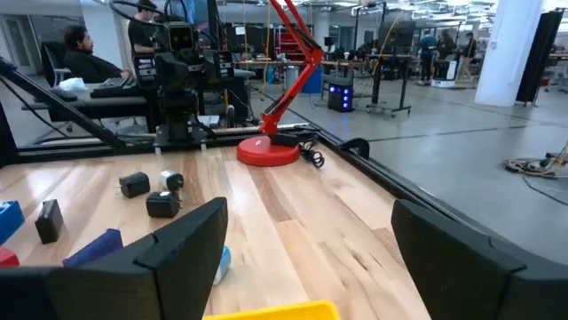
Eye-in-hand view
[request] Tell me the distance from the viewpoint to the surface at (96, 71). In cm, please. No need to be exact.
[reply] 305 centimeters
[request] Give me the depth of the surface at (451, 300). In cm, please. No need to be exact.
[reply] 8 centimeters
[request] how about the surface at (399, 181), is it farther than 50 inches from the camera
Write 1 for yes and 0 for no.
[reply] 0
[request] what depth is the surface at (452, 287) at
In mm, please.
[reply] 75 millimeters
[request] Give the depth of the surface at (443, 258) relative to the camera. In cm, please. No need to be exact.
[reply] 8 centimeters
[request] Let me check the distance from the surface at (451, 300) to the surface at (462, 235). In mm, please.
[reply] 18 millimeters
